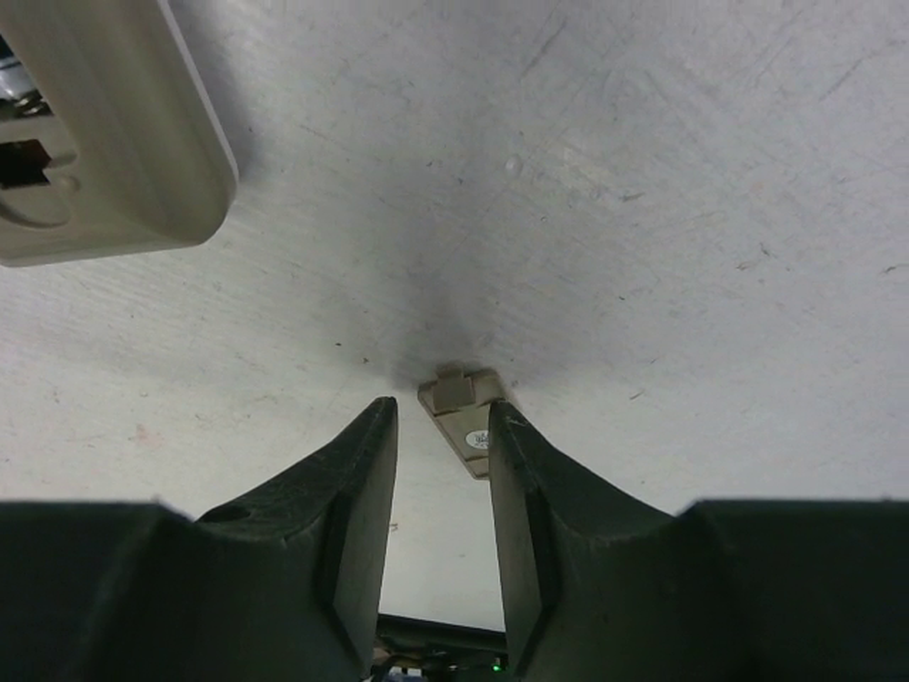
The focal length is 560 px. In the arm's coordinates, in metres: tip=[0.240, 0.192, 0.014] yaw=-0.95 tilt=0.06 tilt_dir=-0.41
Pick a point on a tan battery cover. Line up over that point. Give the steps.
Tan battery cover: at (455, 387)
Spot straight below the gripper: (439, 393)
Gap right in the image ≈ 0.005 m
Gap up in the image ≈ 0.002 m
Image right, in the arm's axes = (cos(yaw), sin(yaw)) = (cos(-0.95), sin(-0.95)) = (0.582, -0.813)
Image up, in the arm's axes = (-sin(yaw), cos(yaw)) = (0.813, 0.582)
Move = gap right × image right + gap up × image up = 0.005 × (0.582, -0.813) + 0.002 × (0.813, 0.582) = (0.005, -0.003) m
Goal = tip + move = (0.240, 0.192) + (0.005, -0.003) = (0.245, 0.189) m
Distance to move = √(0.005² + (-0.003)²) = 0.006 m
Lined up already (within 0.02 m)? 0.006 < 0.02, so yes
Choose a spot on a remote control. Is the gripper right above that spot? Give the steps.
Remote control: at (100, 144)
Spot straight below the gripper: (439, 393)
Gap right in the image ≈ -0.048 m
Gap up in the image ≈ 0.085 m
Image right, in the arm's axes = (cos(yaw), sin(yaw)) = (cos(-0.95), sin(-0.95)) = (0.582, -0.813)
Image up, in the arm's axes = (-sin(yaw), cos(yaw)) = (0.813, 0.582)
Move = gap right × image right + gap up × image up = -0.048 × (0.582, -0.813) + 0.085 × (0.813, 0.582) = (0.041, 0.088) m
Goal = tip + move = (0.240, 0.192) + (0.041, 0.088) = (0.281, 0.280) m
Distance to move = √(0.041² + 0.088²) = 0.097 m
Lined up (within 0.02 m)? 0.097 ≥ 0.02, so no
